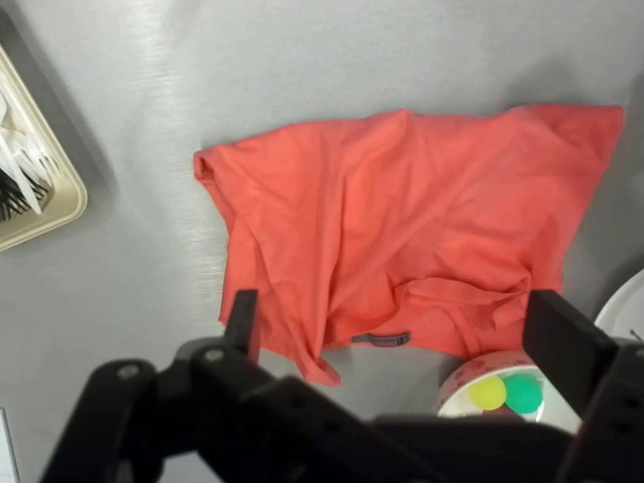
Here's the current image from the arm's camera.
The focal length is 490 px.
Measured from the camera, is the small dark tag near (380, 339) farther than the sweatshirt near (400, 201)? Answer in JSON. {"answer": true}
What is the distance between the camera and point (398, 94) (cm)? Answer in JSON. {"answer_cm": 45.6}
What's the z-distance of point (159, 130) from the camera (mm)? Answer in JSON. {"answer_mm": 465}
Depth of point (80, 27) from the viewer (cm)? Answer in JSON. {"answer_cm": 42.8}
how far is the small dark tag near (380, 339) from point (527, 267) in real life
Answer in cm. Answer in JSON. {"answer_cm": 16.7}
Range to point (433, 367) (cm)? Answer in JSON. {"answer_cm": 58.0}
